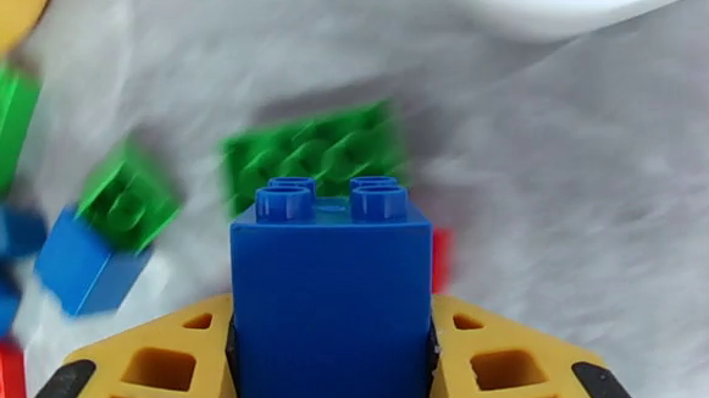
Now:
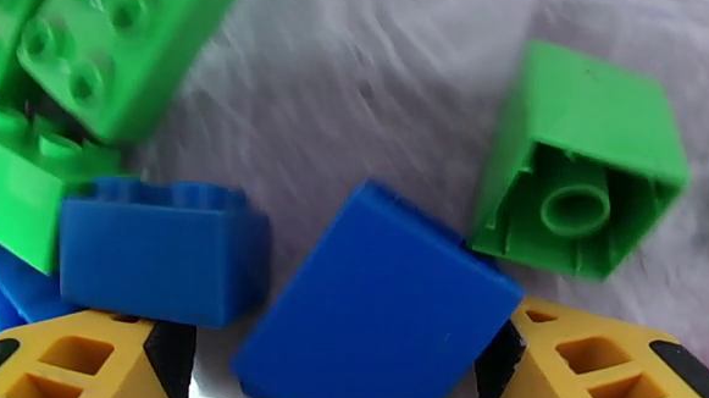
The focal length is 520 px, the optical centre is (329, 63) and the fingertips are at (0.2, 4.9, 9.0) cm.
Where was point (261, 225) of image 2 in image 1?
[28, 214]
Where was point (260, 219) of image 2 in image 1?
[27, 212]
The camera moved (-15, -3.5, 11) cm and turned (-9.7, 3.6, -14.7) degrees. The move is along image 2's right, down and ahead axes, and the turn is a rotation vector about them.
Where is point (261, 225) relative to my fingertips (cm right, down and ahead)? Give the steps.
Same point in image 1: (28, 214)
Lens distortion: too large to triangulate
Depth ≈ 9.8 cm
Right of the camera ≈ -1.3 cm
Down from the camera ≈ 3.2 cm
From the fingertips = (right, down, depth) - fingertips = (-1.3, 3.2, 9.8) - (0.2, 4.9, 9.0) = (-1.5, -1.7, 0.8) cm
Between the fingers? maybe
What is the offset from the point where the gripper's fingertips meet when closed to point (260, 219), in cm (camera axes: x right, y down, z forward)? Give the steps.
Same point in image 1: (27, 212)
Lens distortion: too large to triangulate
Depth ≈ 9.7 cm
Right of the camera = (x - centre x) * depth / focal length = (260 - 329) * 9.7 / 520 = -1.3 cm
Down from the camera = (y - centre y) * depth / focal length = (219 - 63) * 9.7 / 520 = 2.9 cm
From the fingertips = (right, down, depth) - fingertips = (-1.3, 2.9, 9.7) - (0.2, 4.9, 9.0) = (-1.5, -2.0, 0.7) cm
Between the fingers? maybe
